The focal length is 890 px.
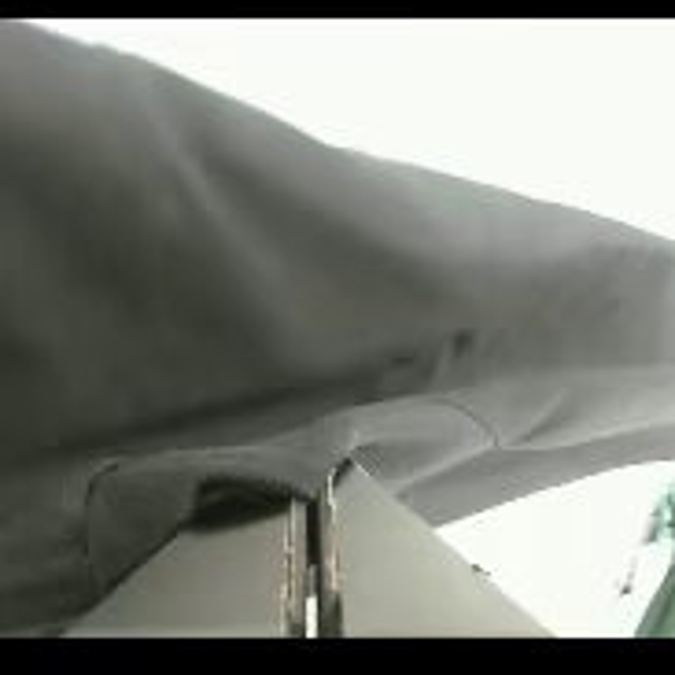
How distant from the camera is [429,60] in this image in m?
0.320

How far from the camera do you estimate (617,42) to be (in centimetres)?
42.1

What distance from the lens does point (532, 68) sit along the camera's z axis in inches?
14.70

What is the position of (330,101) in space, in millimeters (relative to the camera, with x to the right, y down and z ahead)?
(-2, -77, 288)

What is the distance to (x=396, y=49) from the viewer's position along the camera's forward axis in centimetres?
30.4

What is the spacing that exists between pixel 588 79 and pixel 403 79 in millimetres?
139

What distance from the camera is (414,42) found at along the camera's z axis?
31.1 cm

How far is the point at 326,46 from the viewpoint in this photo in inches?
10.98

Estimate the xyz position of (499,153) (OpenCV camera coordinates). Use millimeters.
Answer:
(68, -78, 375)

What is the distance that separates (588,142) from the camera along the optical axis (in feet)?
1.412

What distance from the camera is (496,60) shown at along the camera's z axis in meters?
0.352

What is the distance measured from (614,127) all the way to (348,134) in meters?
0.200

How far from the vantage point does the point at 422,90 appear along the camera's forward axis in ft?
1.058

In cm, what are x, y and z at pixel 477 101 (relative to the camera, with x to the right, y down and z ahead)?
(5.5, -9.3, 35.1)

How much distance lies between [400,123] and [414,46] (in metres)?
0.027

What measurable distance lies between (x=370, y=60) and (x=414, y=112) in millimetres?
34

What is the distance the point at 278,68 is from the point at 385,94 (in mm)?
53

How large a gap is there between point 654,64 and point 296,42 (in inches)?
10.21
